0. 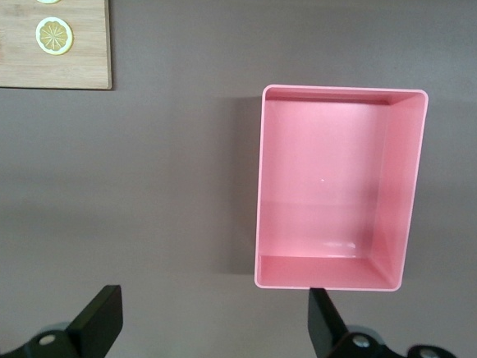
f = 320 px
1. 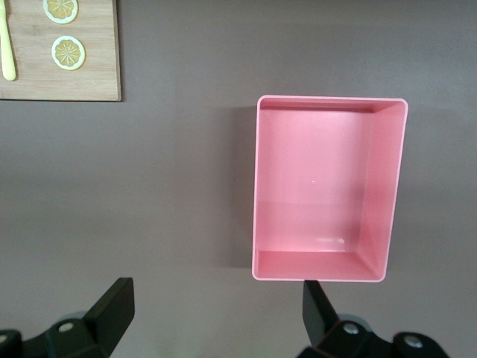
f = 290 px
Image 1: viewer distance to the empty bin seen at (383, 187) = 51 centimetres
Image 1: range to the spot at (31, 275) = 63 centimetres
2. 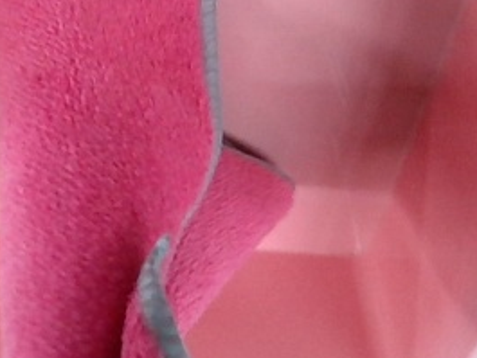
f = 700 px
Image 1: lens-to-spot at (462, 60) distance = 53 centimetres
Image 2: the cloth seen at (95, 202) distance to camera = 18 centimetres
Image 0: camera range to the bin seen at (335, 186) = 58 centimetres
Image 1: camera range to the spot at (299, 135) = 56 centimetres
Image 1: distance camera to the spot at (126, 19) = 52 centimetres
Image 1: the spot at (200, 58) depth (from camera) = 54 centimetres
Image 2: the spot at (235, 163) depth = 30 centimetres
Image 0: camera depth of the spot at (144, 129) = 57 centimetres
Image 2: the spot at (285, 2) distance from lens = 26 centimetres
